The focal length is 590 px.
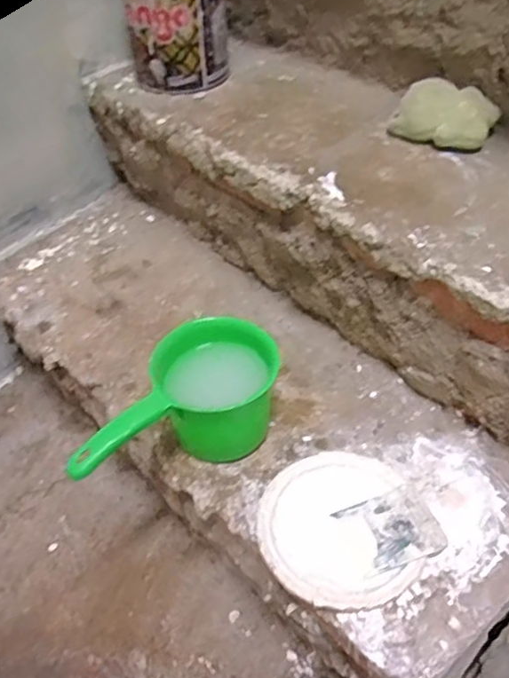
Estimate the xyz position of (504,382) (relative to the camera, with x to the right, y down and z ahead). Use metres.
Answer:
(0.251, 0.045, 0.595)

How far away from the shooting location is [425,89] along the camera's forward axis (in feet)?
2.362

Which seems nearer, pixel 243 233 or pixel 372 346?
pixel 372 346

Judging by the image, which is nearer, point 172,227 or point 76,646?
point 76,646

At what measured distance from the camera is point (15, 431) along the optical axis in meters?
0.984

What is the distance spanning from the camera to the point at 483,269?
0.573 meters

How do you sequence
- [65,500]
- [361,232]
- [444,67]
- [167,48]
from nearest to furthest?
[361,232] → [444,67] → [167,48] → [65,500]

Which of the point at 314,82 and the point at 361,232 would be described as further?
the point at 314,82

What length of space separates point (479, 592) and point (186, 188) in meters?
0.642

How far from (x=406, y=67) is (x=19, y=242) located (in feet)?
2.034

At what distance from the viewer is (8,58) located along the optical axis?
2.822 feet

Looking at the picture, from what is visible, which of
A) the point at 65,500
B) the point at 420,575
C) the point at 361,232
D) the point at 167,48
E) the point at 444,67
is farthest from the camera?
the point at 65,500

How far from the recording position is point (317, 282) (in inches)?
29.59

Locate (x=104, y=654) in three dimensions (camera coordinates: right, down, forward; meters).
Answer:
(-0.192, 0.404, 0.736)

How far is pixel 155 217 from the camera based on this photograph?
975 mm

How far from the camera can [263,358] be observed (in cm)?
65.0

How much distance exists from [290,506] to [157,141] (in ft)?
1.738

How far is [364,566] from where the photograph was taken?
57.2cm

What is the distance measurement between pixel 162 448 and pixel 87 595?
0.270 m

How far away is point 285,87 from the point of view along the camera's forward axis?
2.774 feet

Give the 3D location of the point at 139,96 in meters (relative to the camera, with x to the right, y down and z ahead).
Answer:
(-0.162, -0.339, 0.854)

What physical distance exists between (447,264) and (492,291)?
0.052 meters

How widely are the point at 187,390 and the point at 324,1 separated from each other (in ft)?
1.815
